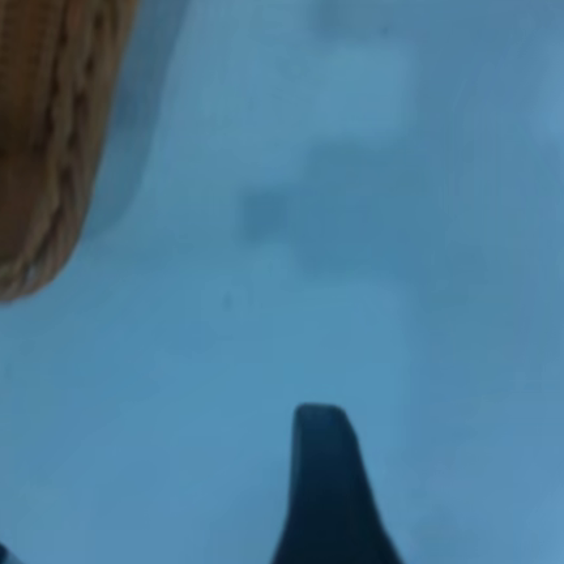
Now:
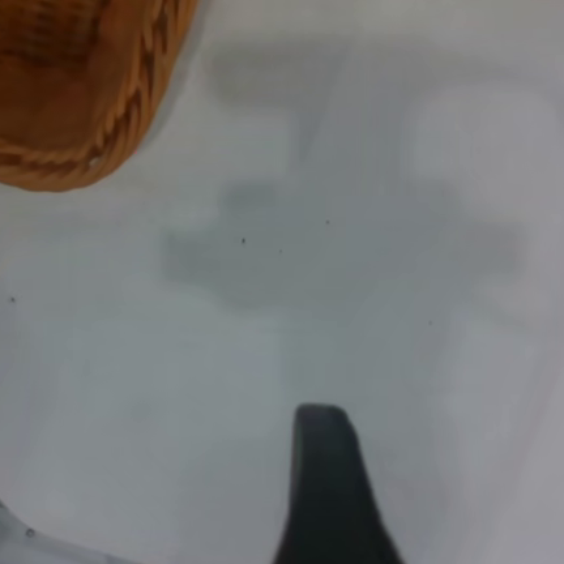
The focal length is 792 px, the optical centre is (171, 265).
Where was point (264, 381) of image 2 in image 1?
[266, 438]
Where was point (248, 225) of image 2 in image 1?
[230, 285]
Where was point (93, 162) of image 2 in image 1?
[31, 272]
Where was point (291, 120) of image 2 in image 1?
[261, 177]
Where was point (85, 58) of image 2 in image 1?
[43, 144]
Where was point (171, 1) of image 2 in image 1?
[84, 111]
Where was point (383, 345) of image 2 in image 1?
[385, 393]
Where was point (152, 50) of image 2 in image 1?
[71, 160]
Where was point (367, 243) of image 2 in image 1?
[355, 292]
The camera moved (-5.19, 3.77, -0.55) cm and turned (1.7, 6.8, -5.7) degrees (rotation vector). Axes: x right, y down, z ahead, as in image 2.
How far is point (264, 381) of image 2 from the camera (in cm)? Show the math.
Same point in image 1: (266, 438)
Lens distortion: small
Corrected for the turn = (266, 438) rotated by (-1.7, -6.8, 5.7) degrees = (153, 466)
Disparity in x = 153 - 264 = -111 px
Pixels from centre = 153 - 171 = -18 px
Depth = (focal length × move right - pixels from centre × move ahead) / disparity = (792 × (-5.19) - (-18) × (-0.55)) / (-111) = (-4110.48 - 9.9) / (-111) = -4120.38 / (-111) = 37.1 cm
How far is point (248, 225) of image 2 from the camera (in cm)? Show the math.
Same point in image 1: (230, 285)
Lens distortion: small
Corrected for the turn = (230, 285) rotated by (-1.7, -6.8, 5.7) degrees = (133, 310)
Disparity in x = 133 - 248 = -115 px
Pixels from centre = 133 - 171 = -38 px
Depth = (focal length × move right - pixels from centre × move ahead) / disparity = (792 × (-5.19) - (-38) × (-0.55)) / (-115) = (-4110.48 - 20.9) / (-115) = -4131.38 / (-115) = 35.9 cm
